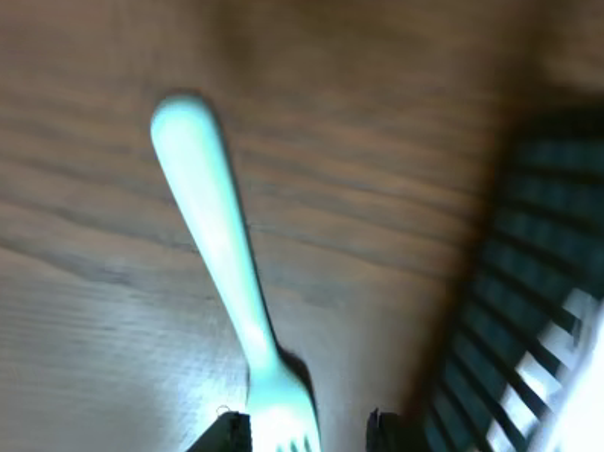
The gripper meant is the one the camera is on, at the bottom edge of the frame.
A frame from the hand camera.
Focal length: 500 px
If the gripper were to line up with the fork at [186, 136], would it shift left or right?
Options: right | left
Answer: left
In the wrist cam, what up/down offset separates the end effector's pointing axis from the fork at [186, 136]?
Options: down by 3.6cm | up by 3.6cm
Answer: up by 3.6cm
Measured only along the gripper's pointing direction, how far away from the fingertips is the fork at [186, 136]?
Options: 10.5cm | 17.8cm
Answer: 10.5cm
